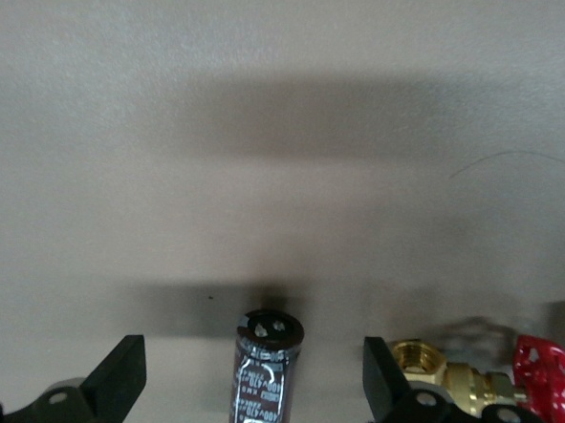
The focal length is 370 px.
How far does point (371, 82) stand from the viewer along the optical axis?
150mm

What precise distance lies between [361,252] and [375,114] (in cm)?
6.2

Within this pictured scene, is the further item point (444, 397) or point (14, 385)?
point (14, 385)

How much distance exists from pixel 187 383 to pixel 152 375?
0.019 meters

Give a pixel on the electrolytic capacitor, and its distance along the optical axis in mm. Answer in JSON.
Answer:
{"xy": [267, 375], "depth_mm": 157}

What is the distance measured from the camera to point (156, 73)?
0.482 feet

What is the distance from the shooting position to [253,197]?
0.163 metres

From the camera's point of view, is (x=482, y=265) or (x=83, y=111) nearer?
(x=83, y=111)

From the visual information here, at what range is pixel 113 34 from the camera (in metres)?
0.143

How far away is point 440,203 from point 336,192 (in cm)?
4.7

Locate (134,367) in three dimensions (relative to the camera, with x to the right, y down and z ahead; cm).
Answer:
(-5.7, 5.9, 13.9)

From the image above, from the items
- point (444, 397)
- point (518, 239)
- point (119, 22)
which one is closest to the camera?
point (444, 397)

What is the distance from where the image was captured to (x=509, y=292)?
0.581 ft

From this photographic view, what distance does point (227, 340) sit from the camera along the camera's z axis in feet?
0.602

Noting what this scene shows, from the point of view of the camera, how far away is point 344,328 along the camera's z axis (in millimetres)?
182

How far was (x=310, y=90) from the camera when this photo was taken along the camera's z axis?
150 mm

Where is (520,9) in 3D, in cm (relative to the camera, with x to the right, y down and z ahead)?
(9.1, -7.7, 14.3)

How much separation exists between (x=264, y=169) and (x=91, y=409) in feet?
0.343
